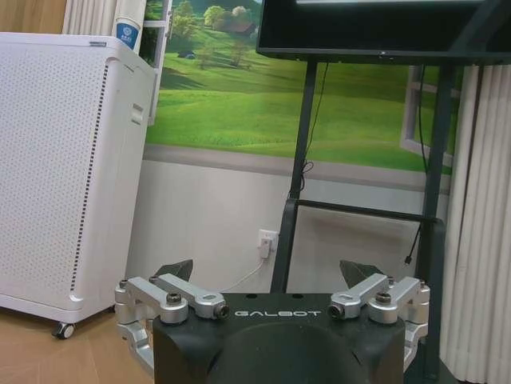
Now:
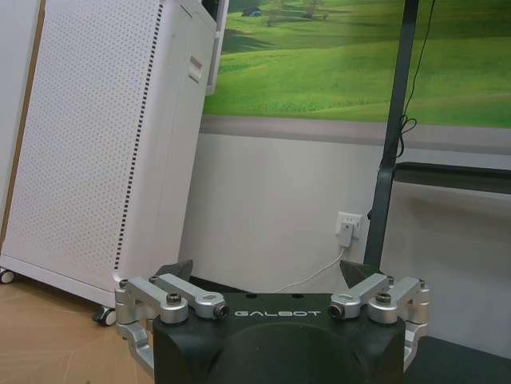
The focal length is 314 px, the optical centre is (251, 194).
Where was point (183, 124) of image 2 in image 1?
[127, 161]
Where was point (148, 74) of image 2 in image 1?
[97, 124]
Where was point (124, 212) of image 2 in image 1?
[78, 242]
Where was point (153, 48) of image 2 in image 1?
[101, 102]
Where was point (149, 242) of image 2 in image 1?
[100, 264]
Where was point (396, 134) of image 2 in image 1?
[299, 173]
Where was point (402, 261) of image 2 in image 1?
[306, 266]
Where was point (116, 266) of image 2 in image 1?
[72, 288]
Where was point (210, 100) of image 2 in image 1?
[150, 130]
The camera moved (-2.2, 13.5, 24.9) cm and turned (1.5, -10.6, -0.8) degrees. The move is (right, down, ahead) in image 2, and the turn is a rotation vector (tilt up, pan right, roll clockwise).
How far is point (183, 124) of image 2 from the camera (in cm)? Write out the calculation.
Same point in image 1: (127, 161)
Lens distortion: small
Without the rotation = (127, 161) rotated by (-1.5, 10.6, 0.8) degrees = (191, 170)
Disparity in y = 170 - 124 = 46 px
Pixels from centre = 170 - 194 = -24 px
Depth = (focal length * move down - pixels from centre * move ahead) / disparity = (314 * 13.5 - (-24) * 24.9) / 46 = (4239 - (-597.6)) / 46 = 4836.6 / 46 = 105.1 cm
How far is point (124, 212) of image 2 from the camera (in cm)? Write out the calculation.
Same point in image 1: (78, 242)
Lens distortion: small
Without the rotation = (78, 242) rotated by (-1.5, 10.6, 0.8) degrees = (146, 245)
Disparity in y = 245 - 212 = 33 px
Pixels from centre = 245 - 194 = 51 px
Depth = (focal length * move down - pixels from centre * move ahead) / disparity = (314 * 13.5 - 51 * 24.9) / 33 = (4239 - 1269.9) / 33 = 2969.1 / 33 = 90.0 cm
